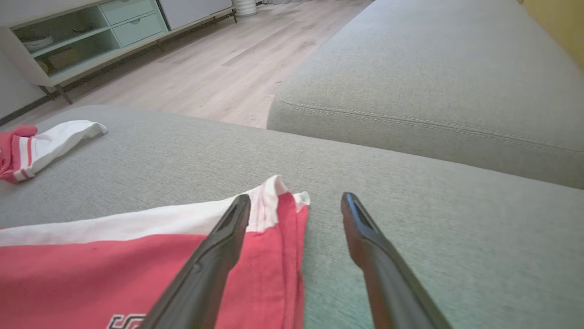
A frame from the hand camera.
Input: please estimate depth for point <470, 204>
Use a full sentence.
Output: Seen from the camera, point <470, 204> lies at a depth of 17.4 centimetres.
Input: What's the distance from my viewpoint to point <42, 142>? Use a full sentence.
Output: Point <42, 142> lies at roughly 29.9 centimetres from the camera.
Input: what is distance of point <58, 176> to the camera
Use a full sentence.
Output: Point <58, 176> has a depth from the camera of 25.2 centimetres.
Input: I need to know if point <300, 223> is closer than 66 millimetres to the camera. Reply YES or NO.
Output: NO
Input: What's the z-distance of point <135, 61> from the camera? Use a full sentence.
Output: The depth of point <135, 61> is 198.0 centimetres.
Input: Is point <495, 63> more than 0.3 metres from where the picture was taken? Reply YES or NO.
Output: YES
